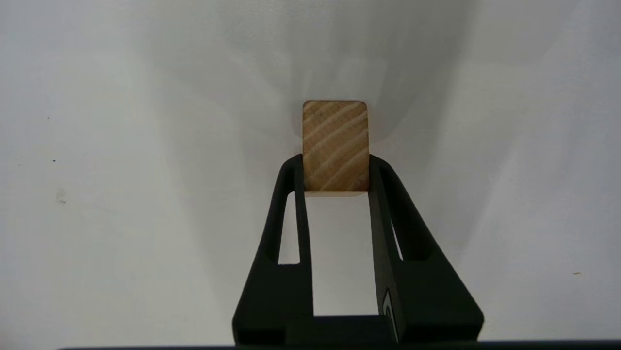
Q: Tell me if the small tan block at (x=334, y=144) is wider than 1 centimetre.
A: yes
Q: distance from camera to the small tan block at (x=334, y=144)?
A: 11.5 centimetres
